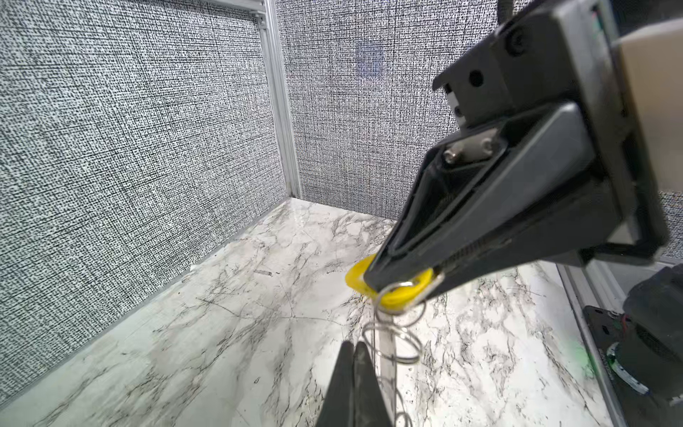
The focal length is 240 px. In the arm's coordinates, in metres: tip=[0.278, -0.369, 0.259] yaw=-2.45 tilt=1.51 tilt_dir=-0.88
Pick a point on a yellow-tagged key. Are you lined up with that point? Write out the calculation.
Yellow-tagged key: at (397, 297)
Going straight down, the gripper lands at: (349, 357)
Gap right in the image ≈ 0.016 m
Gap up in the image ≈ -0.001 m
Image right, in the arm's axes = (cos(yaw), sin(yaw)) = (cos(-2.45), sin(-2.45)) = (-0.770, -0.638)
Image up, in the arm's axes = (-sin(yaw), cos(yaw)) = (0.638, -0.770)
Move = gap right * image right + gap up * image up = 0.016 * (-0.770, -0.638) + (-0.001) * (0.638, -0.770) = (-0.013, -0.009) m
New position = tip + move = (0.278, -0.369) + (-0.013, -0.009) = (0.265, -0.378) m
Distance to move = sqrt((-0.013)^2 + (-0.009)^2) = 0.016 m
Lined up (within 0.02 m)? 0.016 < 0.02, so yes
